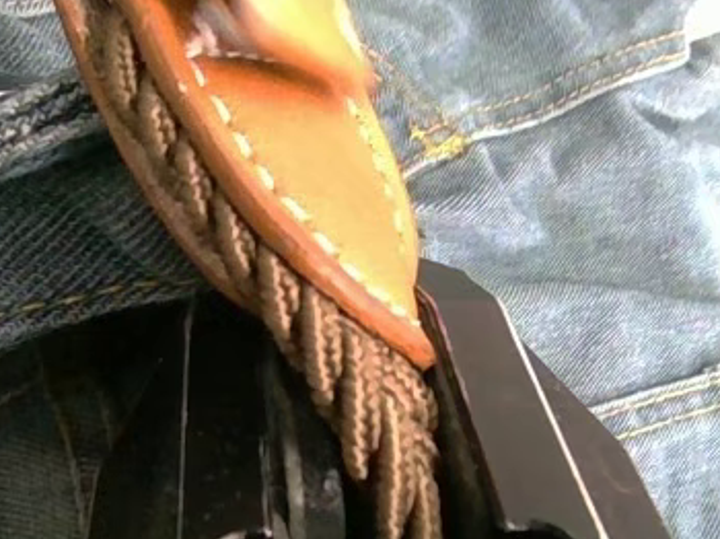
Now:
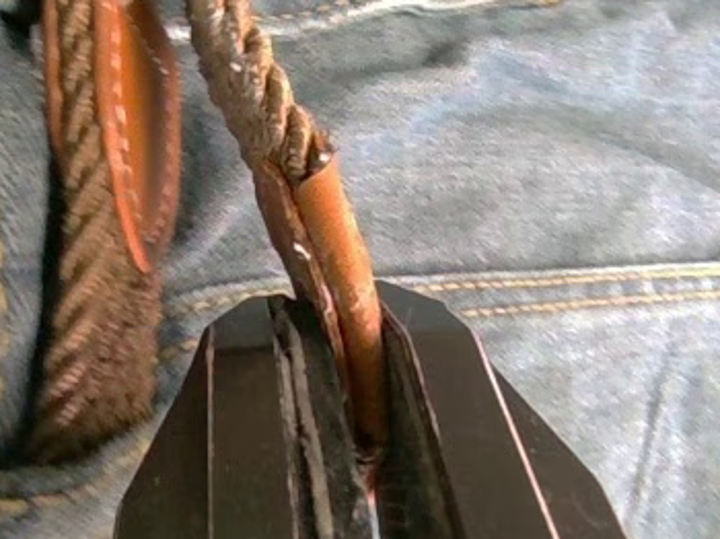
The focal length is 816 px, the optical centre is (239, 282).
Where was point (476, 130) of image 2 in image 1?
hidden
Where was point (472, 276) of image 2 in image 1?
hidden
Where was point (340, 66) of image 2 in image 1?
hidden
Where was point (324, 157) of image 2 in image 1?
moved
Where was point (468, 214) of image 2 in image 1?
hidden
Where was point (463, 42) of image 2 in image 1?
hidden
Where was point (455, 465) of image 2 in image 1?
on the gripper
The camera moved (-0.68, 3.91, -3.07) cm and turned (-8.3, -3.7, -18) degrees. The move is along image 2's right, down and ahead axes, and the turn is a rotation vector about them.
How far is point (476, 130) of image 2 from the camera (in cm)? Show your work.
Same point in image 1: hidden, so can't triangulate
Estimated depth ≈ 19.3 cm
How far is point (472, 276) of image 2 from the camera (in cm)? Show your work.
Same point in image 1: hidden, so can't triangulate
Estimated depth ≈ 18.6 cm
